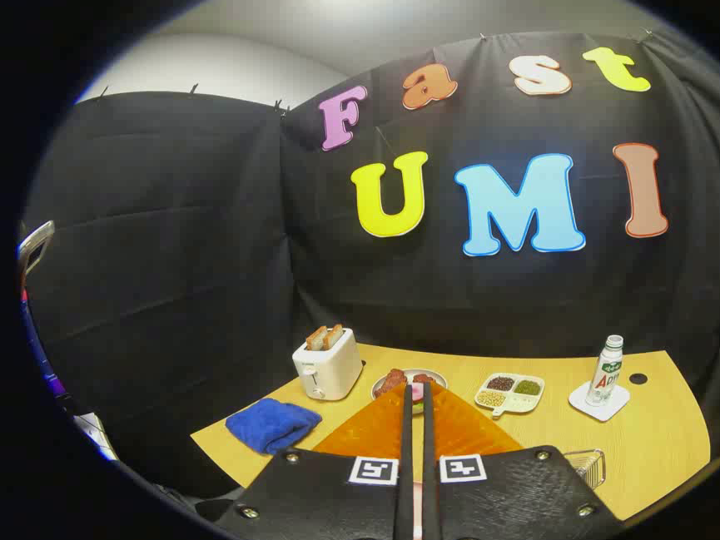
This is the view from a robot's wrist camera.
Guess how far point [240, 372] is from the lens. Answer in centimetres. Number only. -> 100.4
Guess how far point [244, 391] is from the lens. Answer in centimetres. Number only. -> 100.1
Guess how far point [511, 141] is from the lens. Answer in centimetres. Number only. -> 62.2
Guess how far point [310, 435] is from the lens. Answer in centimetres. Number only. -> 51.3
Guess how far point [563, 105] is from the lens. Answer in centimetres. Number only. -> 48.6
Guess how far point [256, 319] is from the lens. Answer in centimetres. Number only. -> 108.7
